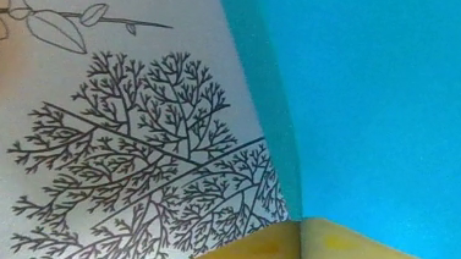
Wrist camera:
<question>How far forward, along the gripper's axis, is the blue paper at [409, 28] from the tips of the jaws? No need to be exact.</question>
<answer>0.03 m</answer>
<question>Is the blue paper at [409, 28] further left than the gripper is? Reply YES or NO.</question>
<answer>NO</answer>
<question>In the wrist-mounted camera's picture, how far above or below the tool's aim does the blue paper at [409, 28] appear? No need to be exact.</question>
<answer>0.03 m up</answer>
